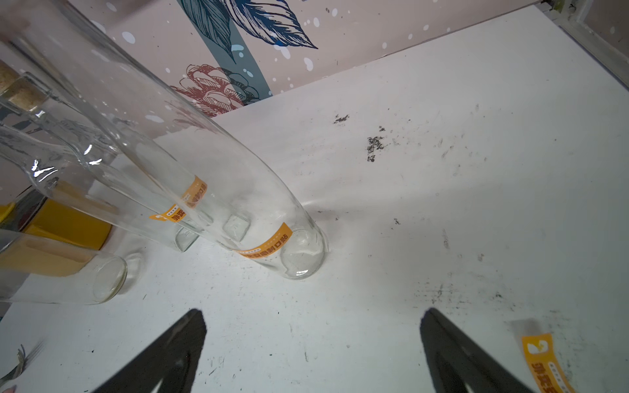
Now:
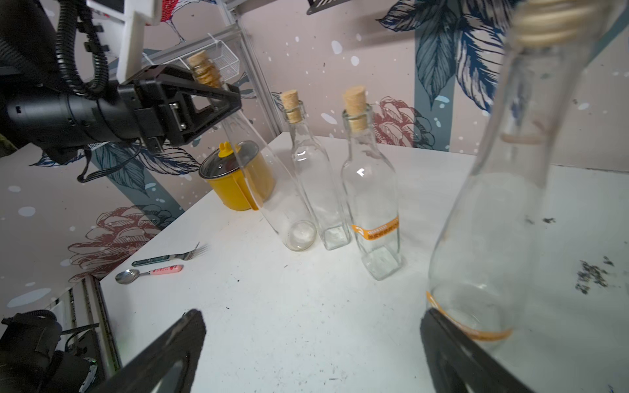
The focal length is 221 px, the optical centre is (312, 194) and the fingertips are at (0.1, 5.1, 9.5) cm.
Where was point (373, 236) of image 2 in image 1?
[179, 215]
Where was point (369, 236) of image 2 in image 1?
[173, 217]
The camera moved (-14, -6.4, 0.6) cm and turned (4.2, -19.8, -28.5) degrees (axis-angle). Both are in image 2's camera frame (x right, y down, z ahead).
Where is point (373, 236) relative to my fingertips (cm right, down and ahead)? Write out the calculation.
Same point in image 1: (179, 215)
Lens distortion: small
Corrected for the turn = (179, 215) rotated by (-4.2, 19.8, 28.5) degrees = (267, 187)
Shift in x = 267 - 373 = -106 px
Pixels from centre = 267 - 312 = -45 px
Depth = (focal length * move right - pixels from centre * move ahead) / shift = (221 * (-14) - (-45) * 0.6) / (-106) = (-3094 - (-27)) / (-106) = -3067 / (-106) = 28.9 cm
Right of the camera ≈ 8.0 cm
Down from the camera ≈ 5.2 cm
From the fingertips = (right, down, depth) - fingertips = (8.0, 5.2, 28.9) - (0.1, 5.1, 9.5) = (7.9, 0.1, 19.4) cm
Would closing now pinch that exact spot? no
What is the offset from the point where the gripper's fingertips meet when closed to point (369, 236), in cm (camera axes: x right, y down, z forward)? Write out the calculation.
Same point in image 1: (173, 217)
Lens distortion: small
Corrected for the turn = (173, 217) rotated by (-4.2, 19.8, 28.5) degrees = (262, 186)
Shift in x = 262 - 369 = -107 px
Pixels from centre = 262 - 312 = -50 px
Depth = (focal length * move right - pixels from centre * move ahead) / shift = (221 * (-14) - (-50) * 0.6) / (-107) = (-3094 - (-30)) / (-107) = -3064 / (-107) = 28.6 cm
Right of the camera ≈ 7.3 cm
Down from the camera ≈ 5.1 cm
From the fingertips = (right, down, depth) - fingertips = (7.3, 5.1, 28.6) - (0.1, 5.1, 9.5) = (7.2, 0.0, 19.1) cm
Would closing now pinch that exact spot? no
